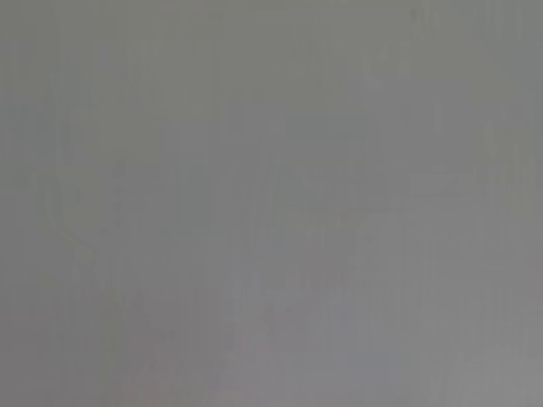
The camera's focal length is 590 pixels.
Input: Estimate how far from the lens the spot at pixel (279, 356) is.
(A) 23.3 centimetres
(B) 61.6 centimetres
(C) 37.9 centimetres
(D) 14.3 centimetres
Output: (C)
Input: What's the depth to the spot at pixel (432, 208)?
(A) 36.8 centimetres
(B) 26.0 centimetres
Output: (A)
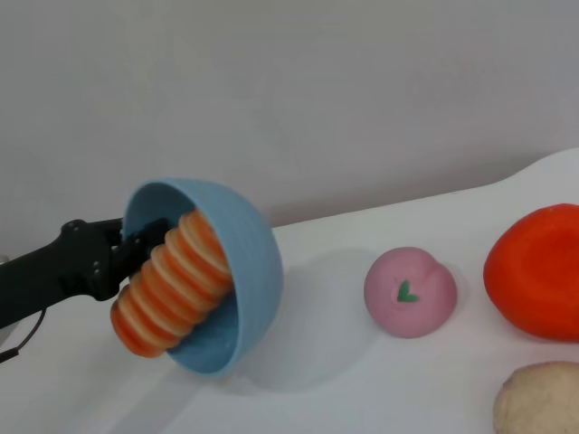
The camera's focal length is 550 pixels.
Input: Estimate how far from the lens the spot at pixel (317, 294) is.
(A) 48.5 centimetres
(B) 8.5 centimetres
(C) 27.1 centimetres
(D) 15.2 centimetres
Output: (A)
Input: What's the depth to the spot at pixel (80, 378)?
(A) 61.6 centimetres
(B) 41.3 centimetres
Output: (A)
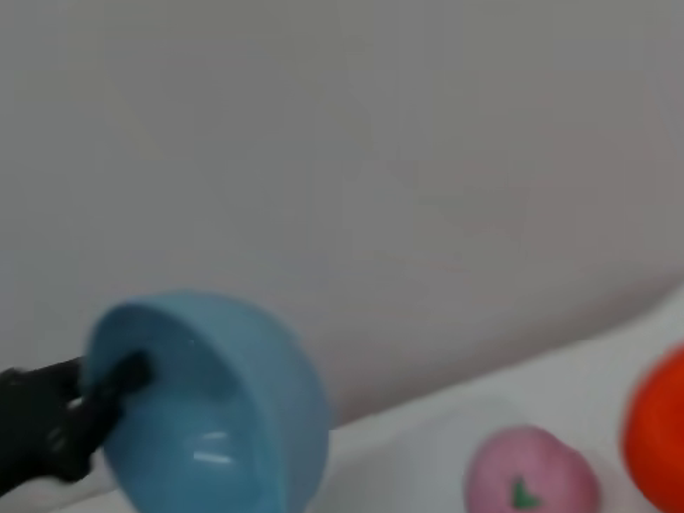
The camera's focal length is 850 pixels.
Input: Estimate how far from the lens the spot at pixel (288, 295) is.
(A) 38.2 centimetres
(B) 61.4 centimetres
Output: (B)
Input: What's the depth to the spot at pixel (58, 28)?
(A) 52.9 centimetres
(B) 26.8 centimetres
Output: (A)
